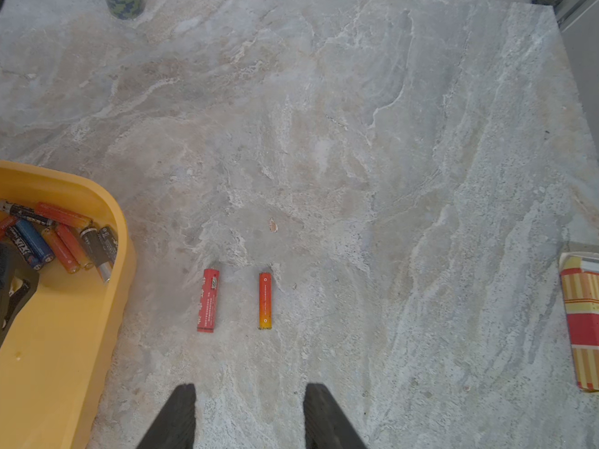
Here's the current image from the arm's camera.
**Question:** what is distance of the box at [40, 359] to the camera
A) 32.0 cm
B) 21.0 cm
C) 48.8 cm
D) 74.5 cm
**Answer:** B

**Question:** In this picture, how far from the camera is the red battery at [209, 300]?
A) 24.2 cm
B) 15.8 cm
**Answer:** A

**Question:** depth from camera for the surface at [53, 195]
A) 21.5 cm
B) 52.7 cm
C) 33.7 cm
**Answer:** A

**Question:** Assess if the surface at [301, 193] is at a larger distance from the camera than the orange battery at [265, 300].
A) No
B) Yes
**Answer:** B

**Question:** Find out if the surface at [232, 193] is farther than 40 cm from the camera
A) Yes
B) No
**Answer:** B

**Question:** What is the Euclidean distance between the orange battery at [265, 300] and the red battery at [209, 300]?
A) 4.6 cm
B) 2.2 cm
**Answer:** A

